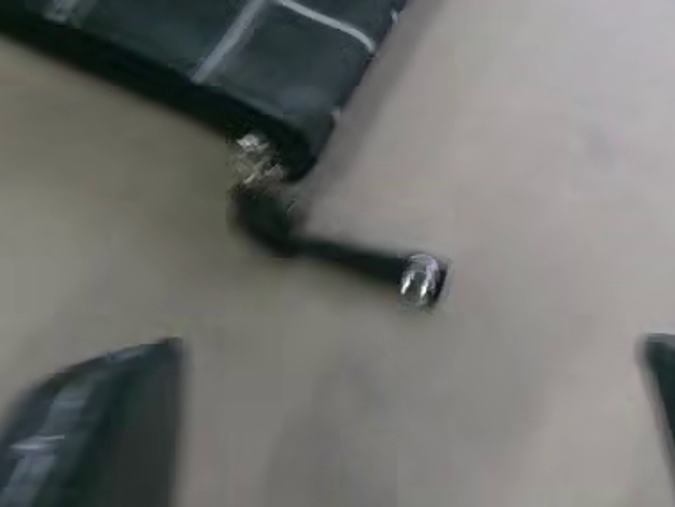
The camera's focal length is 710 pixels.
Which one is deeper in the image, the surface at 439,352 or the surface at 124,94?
The surface at 124,94

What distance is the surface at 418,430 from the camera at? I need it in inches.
About 5.2 inches

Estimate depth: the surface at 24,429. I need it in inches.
About 2.6 inches

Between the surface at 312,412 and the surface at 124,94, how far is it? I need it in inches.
About 3.6 inches

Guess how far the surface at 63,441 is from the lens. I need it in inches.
About 2.5 inches

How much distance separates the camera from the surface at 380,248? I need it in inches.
About 6.1 inches

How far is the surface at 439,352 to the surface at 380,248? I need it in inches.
About 1.1 inches

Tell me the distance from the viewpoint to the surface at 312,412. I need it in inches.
About 5.2 inches

